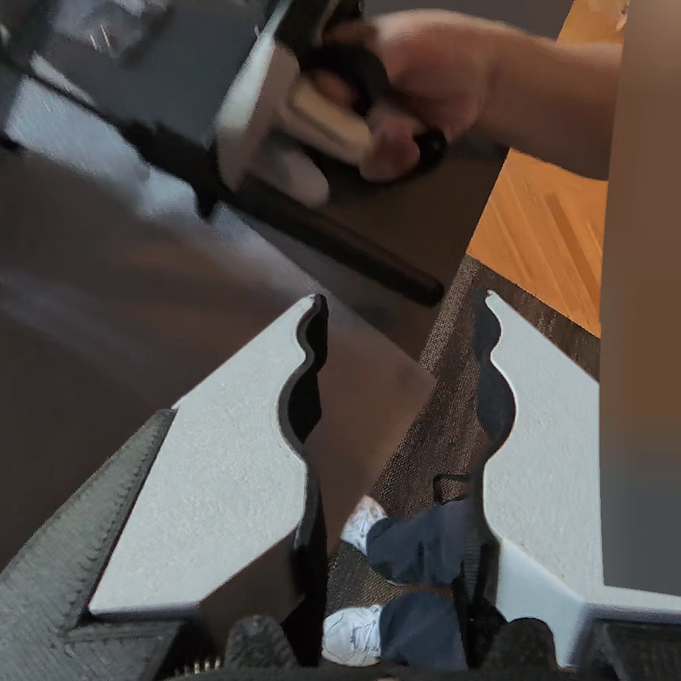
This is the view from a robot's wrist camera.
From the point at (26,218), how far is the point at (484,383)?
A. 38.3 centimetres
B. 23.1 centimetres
B

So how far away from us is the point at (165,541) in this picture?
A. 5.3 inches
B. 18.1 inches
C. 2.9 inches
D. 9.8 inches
C

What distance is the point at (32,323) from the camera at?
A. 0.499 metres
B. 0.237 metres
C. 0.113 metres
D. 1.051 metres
B

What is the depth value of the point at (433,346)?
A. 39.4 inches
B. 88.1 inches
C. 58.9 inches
C

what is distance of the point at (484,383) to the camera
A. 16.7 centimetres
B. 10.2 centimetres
B

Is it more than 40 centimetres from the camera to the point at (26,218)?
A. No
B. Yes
A

